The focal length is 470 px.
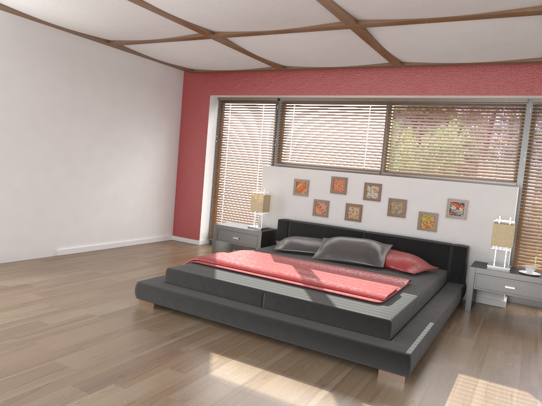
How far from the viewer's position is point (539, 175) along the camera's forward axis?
15.5 ft

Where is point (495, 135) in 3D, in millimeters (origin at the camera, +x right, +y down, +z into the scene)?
(2355, -713, 4919)

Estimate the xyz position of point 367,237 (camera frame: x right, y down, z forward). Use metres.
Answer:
(1.05, 0.38, 5.14)

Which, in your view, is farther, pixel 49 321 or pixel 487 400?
pixel 49 321

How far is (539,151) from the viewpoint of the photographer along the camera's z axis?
186 inches

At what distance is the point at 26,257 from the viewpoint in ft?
16.2

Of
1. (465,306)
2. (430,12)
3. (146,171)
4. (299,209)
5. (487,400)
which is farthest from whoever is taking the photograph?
(146,171)

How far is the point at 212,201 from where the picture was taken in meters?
6.73

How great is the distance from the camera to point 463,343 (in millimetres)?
3520

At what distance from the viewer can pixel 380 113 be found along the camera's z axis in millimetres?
5495

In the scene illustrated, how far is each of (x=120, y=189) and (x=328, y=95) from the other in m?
2.84

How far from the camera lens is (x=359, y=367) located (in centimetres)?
292

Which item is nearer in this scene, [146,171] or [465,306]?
[465,306]

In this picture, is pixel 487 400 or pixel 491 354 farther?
pixel 491 354

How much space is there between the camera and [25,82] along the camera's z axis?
471cm

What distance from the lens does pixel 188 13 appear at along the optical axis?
3703 mm

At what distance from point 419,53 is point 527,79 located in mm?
1205

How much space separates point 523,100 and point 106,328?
14.5ft

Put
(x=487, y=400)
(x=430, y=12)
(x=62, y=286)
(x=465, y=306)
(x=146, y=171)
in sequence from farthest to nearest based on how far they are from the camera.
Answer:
(x=146, y=171) > (x=465, y=306) > (x=62, y=286) > (x=430, y=12) > (x=487, y=400)

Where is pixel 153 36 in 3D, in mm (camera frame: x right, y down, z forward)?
(-1135, -1616, 4542)

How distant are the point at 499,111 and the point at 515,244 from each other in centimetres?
140

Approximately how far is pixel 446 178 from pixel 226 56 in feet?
9.04

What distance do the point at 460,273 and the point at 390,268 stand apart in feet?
2.56
